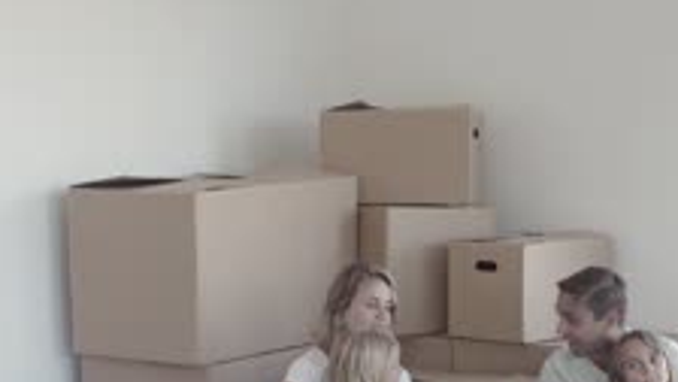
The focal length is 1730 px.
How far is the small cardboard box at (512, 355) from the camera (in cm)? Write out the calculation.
Endpoints: (450, 342), (561, 345)
Actual size: about 34.6 cm
Size in the image = sqrt((561 - 450)^2 + (345 - 342)^2) = 111 px
Distance from the camera = focal length * actual size / size in the image = 1730 * 34.6 / 111 = 539.3 cm
